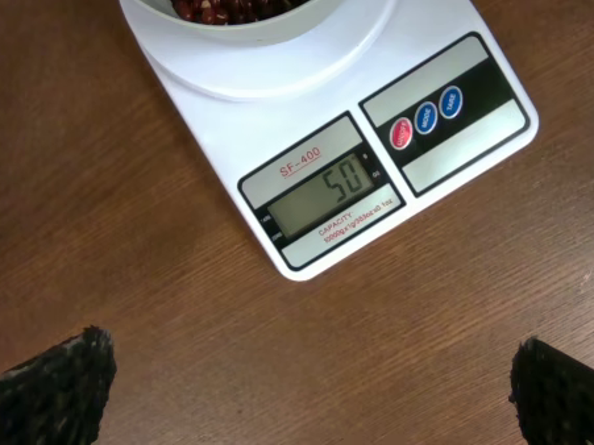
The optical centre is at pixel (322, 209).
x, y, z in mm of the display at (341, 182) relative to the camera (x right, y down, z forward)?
(10, -13, 215)

